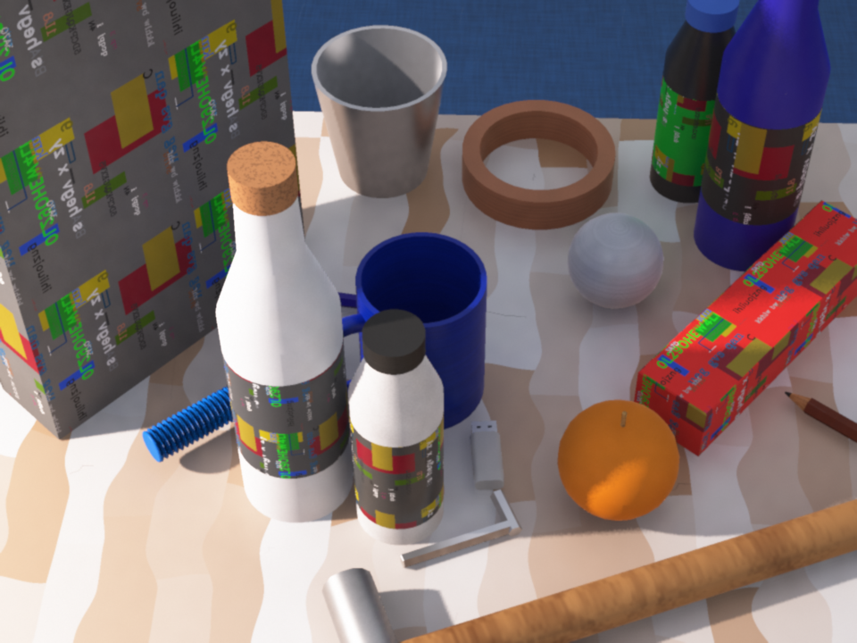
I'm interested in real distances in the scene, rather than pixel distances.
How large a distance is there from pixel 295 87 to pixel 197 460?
4.309ft

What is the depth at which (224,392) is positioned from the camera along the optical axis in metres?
0.854

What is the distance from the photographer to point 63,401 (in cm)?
85.1

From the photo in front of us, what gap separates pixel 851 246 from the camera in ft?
2.986

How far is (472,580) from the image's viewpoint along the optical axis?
80.3 centimetres

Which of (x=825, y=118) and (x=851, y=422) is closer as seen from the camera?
(x=851, y=422)

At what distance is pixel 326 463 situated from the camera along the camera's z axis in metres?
0.799

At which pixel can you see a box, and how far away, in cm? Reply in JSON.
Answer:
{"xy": [753, 329], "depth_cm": 86.7}

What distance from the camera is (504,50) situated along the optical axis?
2158mm

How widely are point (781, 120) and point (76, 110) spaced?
384mm

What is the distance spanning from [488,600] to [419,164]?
311 mm

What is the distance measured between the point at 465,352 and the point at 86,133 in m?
0.229

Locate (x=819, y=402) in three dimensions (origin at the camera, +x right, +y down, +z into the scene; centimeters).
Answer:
(22.0, 4.5, 86.8)

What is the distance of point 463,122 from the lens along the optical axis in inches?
41.15

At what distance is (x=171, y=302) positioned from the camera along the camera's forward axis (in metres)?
0.876

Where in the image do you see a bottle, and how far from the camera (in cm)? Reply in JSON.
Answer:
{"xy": [283, 347], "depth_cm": 72.4}

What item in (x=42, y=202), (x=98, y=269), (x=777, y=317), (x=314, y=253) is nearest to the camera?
(x=42, y=202)

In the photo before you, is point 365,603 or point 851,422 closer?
point 365,603

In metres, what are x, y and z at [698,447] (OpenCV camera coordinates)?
(0.149, 0.069, 0.849)
